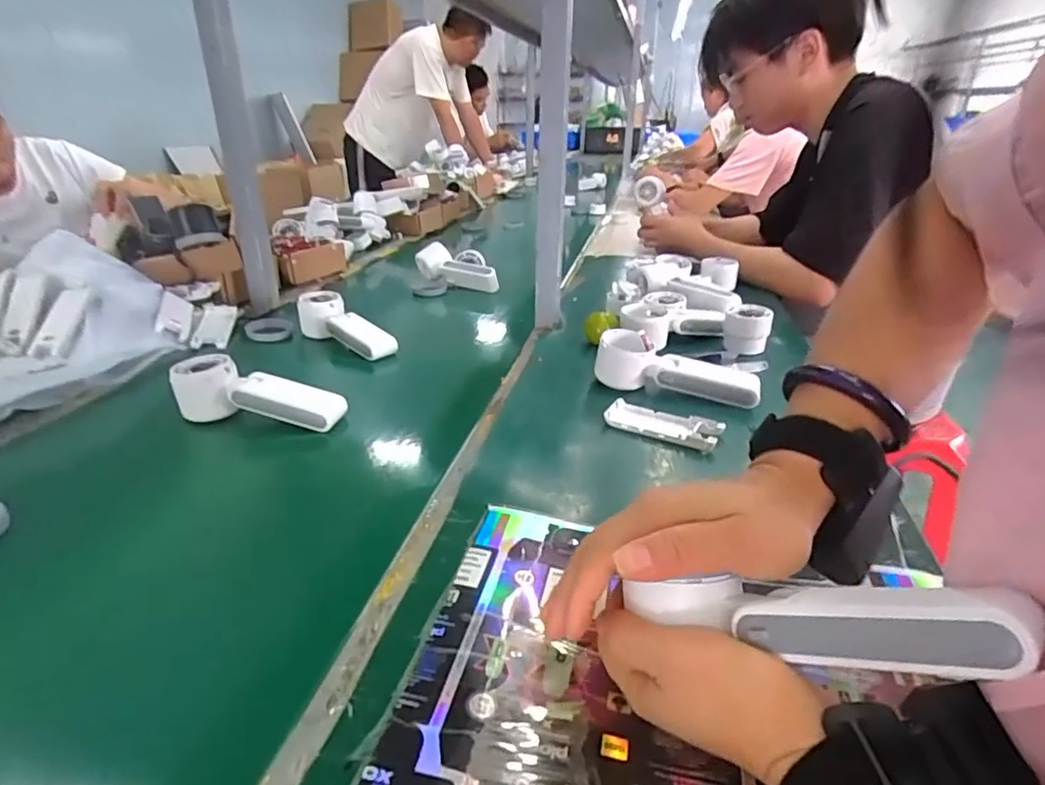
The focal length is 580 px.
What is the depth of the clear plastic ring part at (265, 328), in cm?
80.5
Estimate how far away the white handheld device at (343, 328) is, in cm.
76.7
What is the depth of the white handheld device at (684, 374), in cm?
60.5
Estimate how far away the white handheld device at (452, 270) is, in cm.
104.6
